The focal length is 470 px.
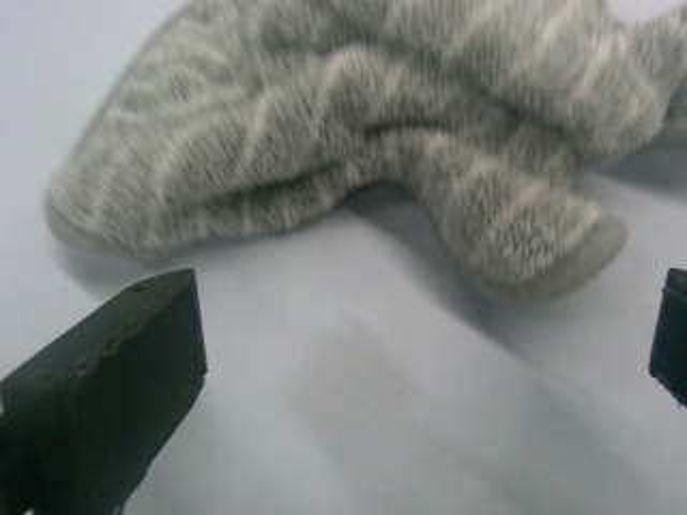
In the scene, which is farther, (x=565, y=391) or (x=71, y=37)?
(x=71, y=37)

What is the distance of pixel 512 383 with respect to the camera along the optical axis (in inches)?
4.62

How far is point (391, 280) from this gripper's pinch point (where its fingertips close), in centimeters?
2.5

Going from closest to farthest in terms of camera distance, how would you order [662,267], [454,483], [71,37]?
[454,483]
[662,267]
[71,37]

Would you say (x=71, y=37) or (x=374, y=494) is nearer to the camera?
(x=374, y=494)

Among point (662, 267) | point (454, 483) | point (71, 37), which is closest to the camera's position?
point (454, 483)

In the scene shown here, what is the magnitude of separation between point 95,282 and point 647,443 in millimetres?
156

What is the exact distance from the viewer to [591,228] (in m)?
0.105

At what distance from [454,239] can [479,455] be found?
54 mm

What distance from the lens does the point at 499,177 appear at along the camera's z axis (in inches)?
4.54

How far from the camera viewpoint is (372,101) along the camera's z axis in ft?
0.402

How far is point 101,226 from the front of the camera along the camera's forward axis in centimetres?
13.8

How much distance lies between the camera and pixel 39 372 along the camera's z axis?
60mm

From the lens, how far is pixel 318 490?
4.34 inches

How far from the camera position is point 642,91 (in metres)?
0.113

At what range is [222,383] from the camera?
4.93 inches

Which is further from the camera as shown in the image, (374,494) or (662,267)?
(662,267)

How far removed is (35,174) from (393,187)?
0.398ft

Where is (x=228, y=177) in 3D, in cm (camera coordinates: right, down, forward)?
(-3.1, -2.2, 13.3)

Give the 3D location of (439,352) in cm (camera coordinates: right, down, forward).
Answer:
(2.6, 2.6, 12.3)

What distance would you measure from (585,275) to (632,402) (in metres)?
0.037

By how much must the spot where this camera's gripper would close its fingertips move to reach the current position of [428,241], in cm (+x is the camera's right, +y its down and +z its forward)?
(0.7, -1.1, 2.9)

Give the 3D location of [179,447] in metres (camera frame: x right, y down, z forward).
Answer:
(-0.040, 0.047, 0.118)

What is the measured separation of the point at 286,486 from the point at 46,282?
9.4cm

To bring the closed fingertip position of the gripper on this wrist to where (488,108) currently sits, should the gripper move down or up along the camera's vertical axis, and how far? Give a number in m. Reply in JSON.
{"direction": "up", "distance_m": 0.045}

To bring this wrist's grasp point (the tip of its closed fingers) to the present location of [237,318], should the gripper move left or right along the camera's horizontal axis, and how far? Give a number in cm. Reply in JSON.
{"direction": "left", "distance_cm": 4.8}

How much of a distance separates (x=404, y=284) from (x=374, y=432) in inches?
1.64
